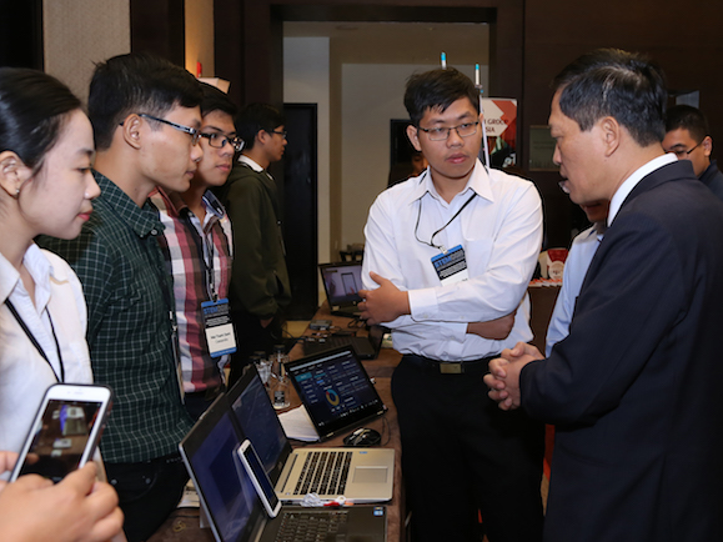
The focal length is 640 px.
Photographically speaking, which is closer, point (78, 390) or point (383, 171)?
point (78, 390)

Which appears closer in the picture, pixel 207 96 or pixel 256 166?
pixel 207 96

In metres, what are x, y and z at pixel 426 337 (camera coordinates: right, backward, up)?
(0.22, -2.19, -0.23)

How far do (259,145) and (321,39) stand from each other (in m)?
4.34

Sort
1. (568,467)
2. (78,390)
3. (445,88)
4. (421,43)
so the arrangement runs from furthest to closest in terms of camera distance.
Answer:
(421,43) → (445,88) → (568,467) → (78,390)

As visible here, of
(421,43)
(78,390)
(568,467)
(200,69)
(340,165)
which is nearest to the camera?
(78,390)

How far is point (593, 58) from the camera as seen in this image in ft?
5.44

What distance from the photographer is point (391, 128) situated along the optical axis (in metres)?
10.1

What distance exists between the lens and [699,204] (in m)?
1.35

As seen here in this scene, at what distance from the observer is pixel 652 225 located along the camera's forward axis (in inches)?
51.1

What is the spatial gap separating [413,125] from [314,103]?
608cm

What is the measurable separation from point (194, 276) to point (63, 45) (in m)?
2.56

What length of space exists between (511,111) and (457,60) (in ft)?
16.0

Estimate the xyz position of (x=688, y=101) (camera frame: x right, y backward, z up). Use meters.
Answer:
(2.88, -5.59, 1.49)

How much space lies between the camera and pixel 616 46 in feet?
17.9

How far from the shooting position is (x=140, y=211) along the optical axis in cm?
163

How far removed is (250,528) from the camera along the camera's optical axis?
1.34 m

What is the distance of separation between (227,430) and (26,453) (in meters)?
0.57

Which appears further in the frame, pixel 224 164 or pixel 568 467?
pixel 224 164

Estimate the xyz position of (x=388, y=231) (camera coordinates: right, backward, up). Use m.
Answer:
(0.10, -2.32, 0.14)

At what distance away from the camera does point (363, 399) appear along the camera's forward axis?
2182mm

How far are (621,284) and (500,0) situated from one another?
15.8ft

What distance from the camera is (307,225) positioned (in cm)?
826
